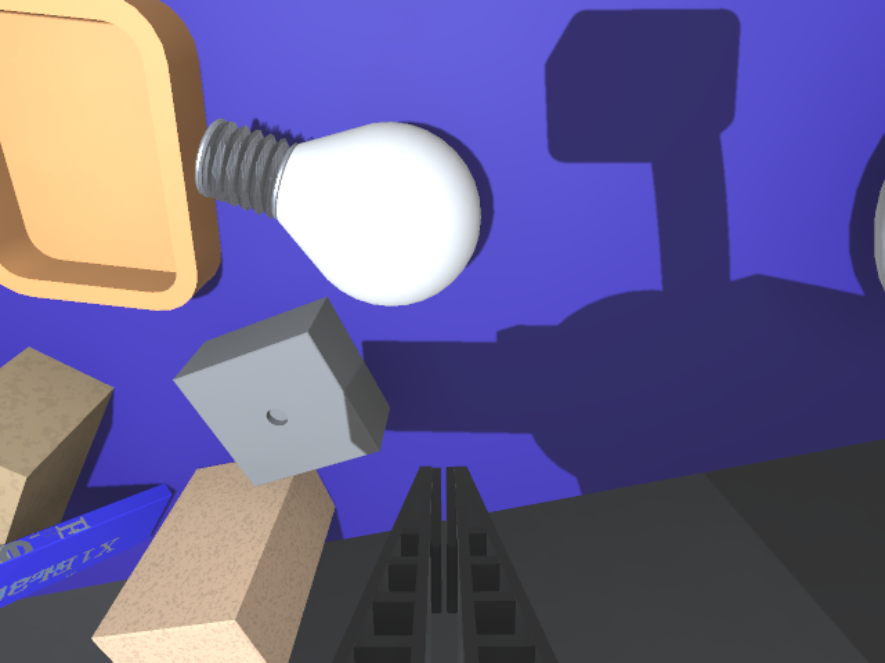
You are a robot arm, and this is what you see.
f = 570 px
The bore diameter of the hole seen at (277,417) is 9 mm.
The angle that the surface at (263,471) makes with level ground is 0°.
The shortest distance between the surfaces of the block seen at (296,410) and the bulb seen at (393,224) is 26 mm.
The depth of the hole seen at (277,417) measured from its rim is 3 mm.
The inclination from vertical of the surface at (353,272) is 66°.
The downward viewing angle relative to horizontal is 60°.
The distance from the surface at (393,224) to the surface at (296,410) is 104 mm.
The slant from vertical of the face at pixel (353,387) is 0°.
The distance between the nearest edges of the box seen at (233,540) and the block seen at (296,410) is 7 mm.
